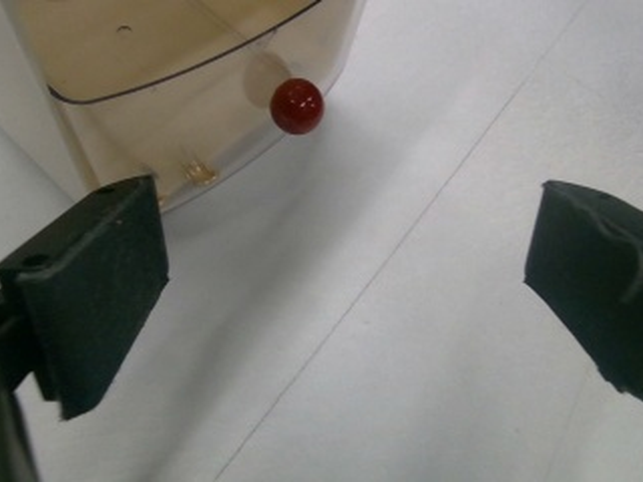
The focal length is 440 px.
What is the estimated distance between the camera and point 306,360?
15.6cm

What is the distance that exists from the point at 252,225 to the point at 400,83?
11.5 cm

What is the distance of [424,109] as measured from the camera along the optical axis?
0.223 meters

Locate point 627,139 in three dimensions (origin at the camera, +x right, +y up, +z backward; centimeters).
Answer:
(17.3, 5.7, -24.6)

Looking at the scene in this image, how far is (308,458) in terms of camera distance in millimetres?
142

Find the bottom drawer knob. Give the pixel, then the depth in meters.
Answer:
(296, 107), 0.132 meters

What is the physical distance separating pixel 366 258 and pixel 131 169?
0.095 metres

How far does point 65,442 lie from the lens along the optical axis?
13.1cm

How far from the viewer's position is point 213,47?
0.189 m

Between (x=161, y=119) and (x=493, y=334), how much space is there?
0.155 metres

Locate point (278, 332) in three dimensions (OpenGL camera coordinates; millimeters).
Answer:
(-16, -33, -159)

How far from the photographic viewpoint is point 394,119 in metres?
0.216

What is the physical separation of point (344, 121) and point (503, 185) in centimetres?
8.3

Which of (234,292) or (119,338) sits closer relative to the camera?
(119,338)

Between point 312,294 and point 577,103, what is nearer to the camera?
point 312,294

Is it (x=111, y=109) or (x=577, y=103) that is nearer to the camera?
(x=111, y=109)

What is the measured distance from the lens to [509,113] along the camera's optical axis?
23.4 centimetres

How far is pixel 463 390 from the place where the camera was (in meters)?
0.162
